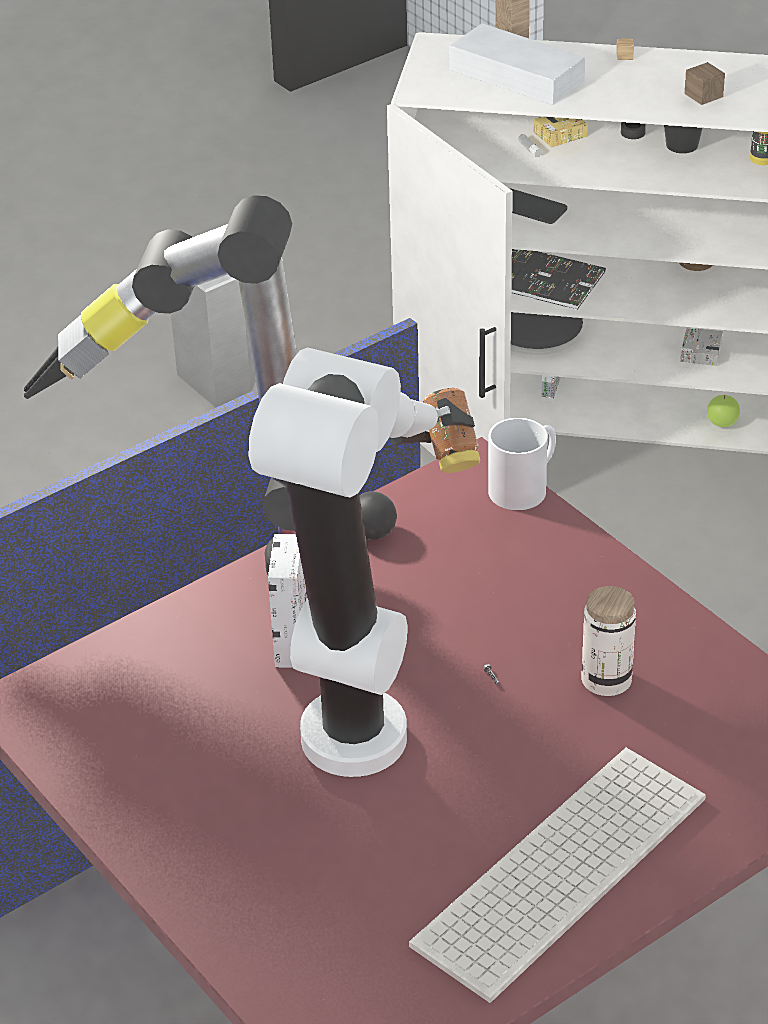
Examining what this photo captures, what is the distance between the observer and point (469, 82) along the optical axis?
4.249 m

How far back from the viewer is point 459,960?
2.733m

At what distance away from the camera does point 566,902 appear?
2797 mm

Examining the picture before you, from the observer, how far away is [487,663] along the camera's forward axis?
10.337ft

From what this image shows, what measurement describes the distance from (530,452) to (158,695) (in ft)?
2.182

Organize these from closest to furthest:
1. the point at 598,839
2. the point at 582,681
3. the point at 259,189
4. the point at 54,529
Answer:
the point at 598,839
the point at 582,681
the point at 54,529
the point at 259,189

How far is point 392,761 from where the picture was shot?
3.000 meters

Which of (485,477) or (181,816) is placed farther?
(485,477)

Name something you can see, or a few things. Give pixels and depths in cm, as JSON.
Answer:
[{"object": "mug", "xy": [519, 462], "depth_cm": 334.3}, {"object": "jar", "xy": [608, 641], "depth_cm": 302.1}]

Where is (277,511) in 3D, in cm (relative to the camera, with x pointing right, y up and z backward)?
(-15.1, 0.1, -319.4)

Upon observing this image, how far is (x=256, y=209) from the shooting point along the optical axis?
2.935 metres

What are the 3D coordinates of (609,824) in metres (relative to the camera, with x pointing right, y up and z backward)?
(0.289, -0.401, -2.894)

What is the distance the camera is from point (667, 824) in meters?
2.895

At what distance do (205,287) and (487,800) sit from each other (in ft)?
6.104

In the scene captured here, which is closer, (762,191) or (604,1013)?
(604,1013)

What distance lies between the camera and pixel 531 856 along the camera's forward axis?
2856 mm

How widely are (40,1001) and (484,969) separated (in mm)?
1094

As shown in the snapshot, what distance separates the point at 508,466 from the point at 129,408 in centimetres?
156.8
